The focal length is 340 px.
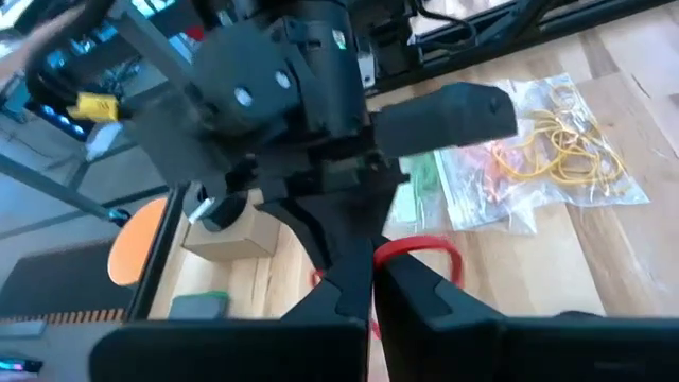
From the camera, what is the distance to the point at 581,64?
0.366m

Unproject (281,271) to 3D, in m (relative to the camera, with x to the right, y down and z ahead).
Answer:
(-0.069, 0.089, 0.395)

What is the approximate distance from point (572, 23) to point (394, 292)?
0.448m

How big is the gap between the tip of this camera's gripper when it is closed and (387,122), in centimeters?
4.5

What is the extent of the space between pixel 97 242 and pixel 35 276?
1.774 feet

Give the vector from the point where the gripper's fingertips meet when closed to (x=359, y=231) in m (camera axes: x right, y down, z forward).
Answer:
(-0.001, 0.000, 0.068)

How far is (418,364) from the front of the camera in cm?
6.3

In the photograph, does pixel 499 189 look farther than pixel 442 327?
Yes

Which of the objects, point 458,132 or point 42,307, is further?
point 42,307

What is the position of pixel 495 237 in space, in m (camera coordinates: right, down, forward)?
(0.140, 0.039, 0.311)

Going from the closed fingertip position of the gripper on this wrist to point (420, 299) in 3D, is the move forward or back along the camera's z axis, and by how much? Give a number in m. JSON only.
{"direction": "back", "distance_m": 0.044}

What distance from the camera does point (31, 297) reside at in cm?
213.2

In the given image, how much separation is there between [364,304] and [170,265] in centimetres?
49.1

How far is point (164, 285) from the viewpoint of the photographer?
1.521 feet

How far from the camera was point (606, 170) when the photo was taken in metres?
0.299

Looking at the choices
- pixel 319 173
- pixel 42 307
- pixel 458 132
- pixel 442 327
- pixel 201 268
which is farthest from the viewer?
pixel 42 307

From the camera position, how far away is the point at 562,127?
0.334 metres

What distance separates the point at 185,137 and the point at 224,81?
0.080 feet

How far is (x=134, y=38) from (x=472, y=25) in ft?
3.311

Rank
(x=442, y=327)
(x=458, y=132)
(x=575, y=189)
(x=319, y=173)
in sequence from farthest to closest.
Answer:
1. (x=575, y=189)
2. (x=319, y=173)
3. (x=458, y=132)
4. (x=442, y=327)

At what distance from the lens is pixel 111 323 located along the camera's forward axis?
5.561ft

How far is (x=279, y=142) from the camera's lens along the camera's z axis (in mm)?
154

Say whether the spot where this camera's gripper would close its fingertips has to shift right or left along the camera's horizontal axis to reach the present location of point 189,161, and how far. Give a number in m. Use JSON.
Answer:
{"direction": "left", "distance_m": 0.066}

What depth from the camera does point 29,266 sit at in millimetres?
2348

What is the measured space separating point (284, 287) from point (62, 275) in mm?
2447

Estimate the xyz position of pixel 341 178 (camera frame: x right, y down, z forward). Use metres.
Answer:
(0.000, -0.007, 0.163)

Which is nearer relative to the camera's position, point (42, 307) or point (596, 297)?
point (596, 297)
